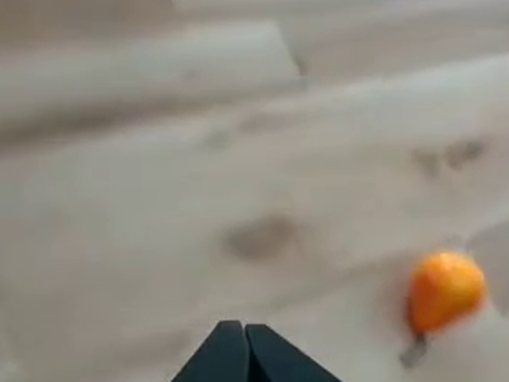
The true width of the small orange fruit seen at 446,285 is 3.2 cm.
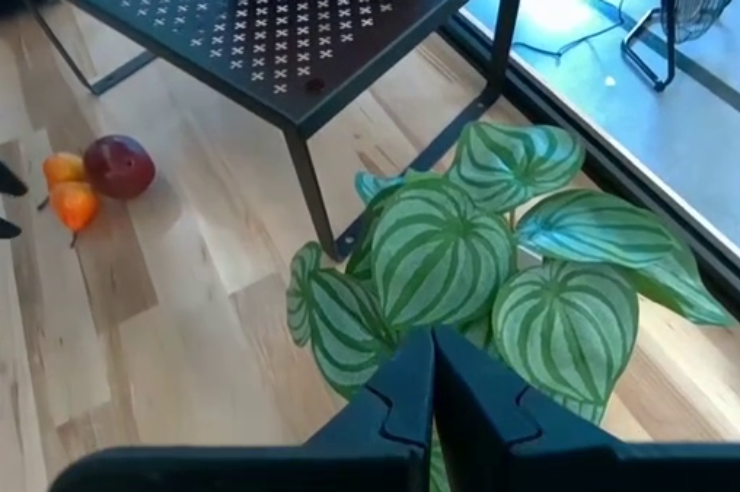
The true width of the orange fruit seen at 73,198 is 3.4 cm.
